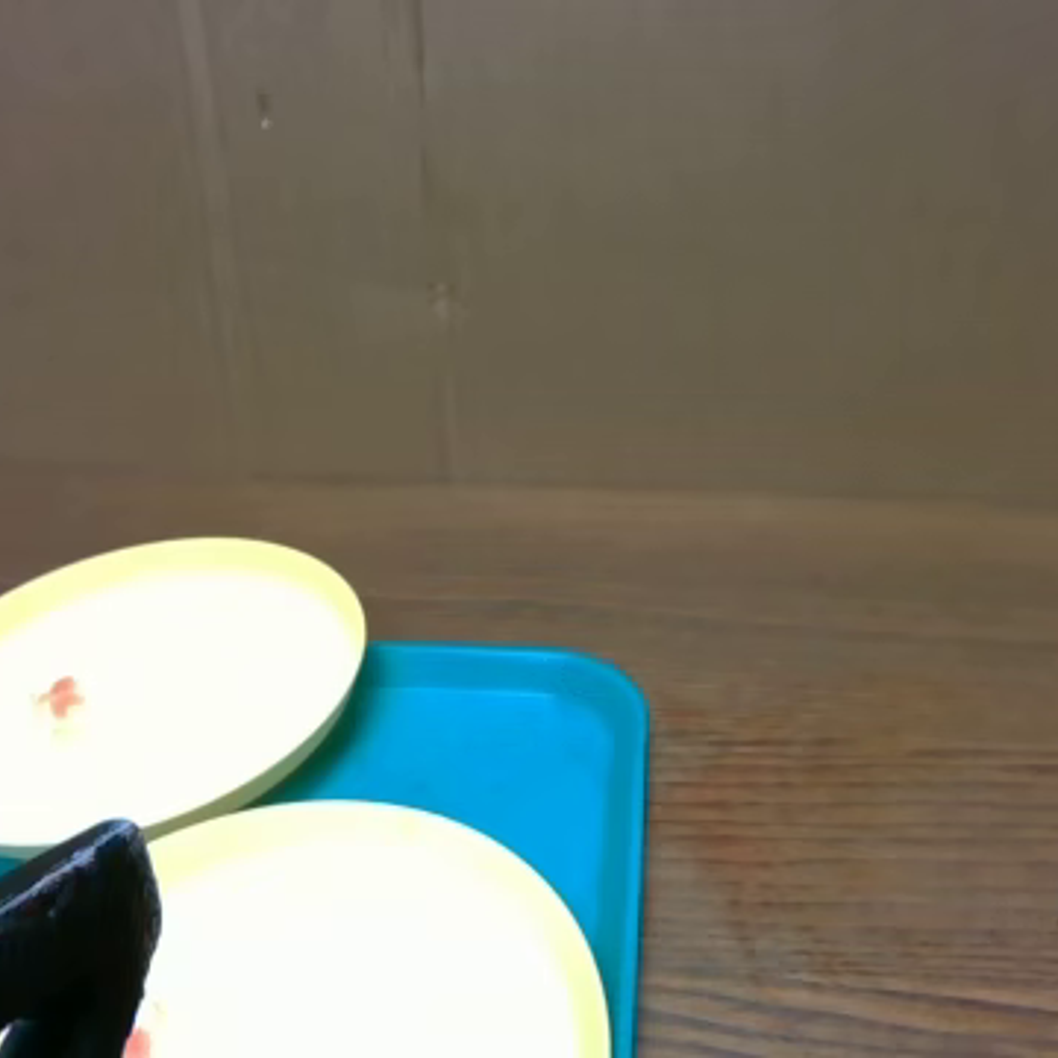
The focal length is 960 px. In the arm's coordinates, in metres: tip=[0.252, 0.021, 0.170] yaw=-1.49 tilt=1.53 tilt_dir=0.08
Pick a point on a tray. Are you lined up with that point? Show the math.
Tray: pixel (486, 733)
Going straight down, the gripper lands: below the picture
Error right in the picture ≈ -0.053 m
Error up in the picture ≈ 0.250 m
Picture right, in the arm's axes = (cos(yaw), sin(yaw)) = (cos(-1.49), sin(-1.49)) = (0.081, -0.997)
Picture up, in the arm's axes = (-sin(yaw), cos(yaw)) = (0.997, 0.081)
Move = error right · picture right + error up · picture up = -0.053 · (0.081, -0.997) + 0.250 · (0.997, 0.081) = (0.245, 0.073) m
Target = tip + move = (0.252, 0.021) + (0.245, 0.073) = (0.497, 0.094) m
Length of the move = √(0.245² + 0.073²) = 0.256 m
Lined up (within 0.02 m)? 0.256 ≥ 0.02, so no
